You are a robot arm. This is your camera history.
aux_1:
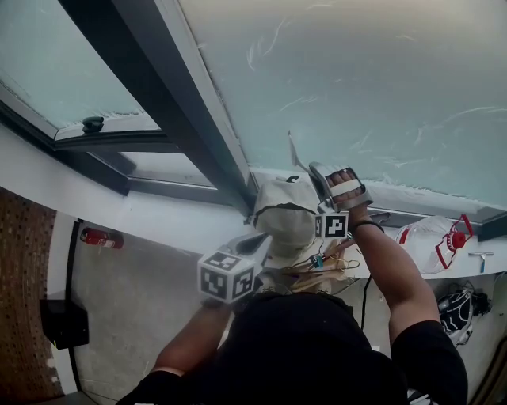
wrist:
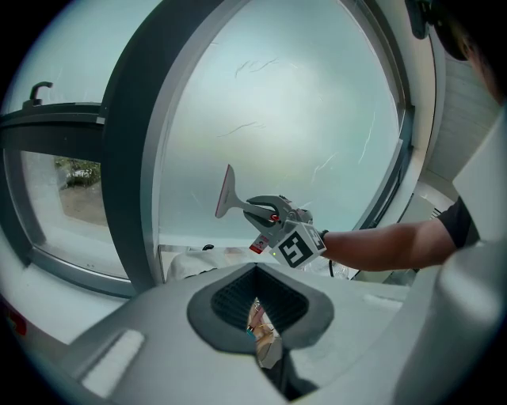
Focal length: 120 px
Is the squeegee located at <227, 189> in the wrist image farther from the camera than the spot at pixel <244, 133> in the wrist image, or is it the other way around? The squeegee located at <227, 189> in the wrist image
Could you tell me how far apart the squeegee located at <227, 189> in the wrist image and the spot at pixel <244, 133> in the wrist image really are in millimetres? 148 millimetres
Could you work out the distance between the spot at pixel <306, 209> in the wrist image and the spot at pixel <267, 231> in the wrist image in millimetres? 311 millimetres
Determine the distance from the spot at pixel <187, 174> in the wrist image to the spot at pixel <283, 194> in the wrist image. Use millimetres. 303 millimetres
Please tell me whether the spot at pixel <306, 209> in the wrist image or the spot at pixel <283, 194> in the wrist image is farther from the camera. The spot at pixel <306, 209> in the wrist image
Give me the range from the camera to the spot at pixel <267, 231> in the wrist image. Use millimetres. 273 millimetres
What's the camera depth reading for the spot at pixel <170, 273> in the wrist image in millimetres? 276 millimetres
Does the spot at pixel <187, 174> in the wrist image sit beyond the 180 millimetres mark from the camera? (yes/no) Yes
